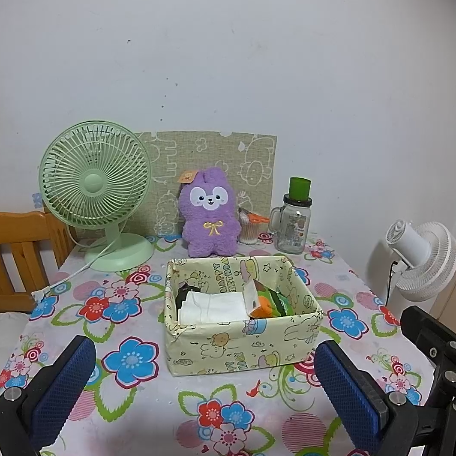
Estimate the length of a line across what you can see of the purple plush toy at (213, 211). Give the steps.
Real size: about 13.2 cm
Edge pixels: (182, 216), (237, 209)
Size in the image = sqrt((237 - 182)^2 + (216 - 209)^2) = 55 px
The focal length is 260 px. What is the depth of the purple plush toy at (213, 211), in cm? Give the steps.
Depth = focal length * real size / size in the image = 260 * 13.2 / 55 = 62.4 cm
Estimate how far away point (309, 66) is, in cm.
52.1
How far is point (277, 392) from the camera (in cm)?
30.8
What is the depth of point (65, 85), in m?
0.490
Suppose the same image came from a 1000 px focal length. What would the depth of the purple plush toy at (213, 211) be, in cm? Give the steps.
Depth = focal length * real size / size in the image = 1000 * 13.2 / 55 = 240.0 cm
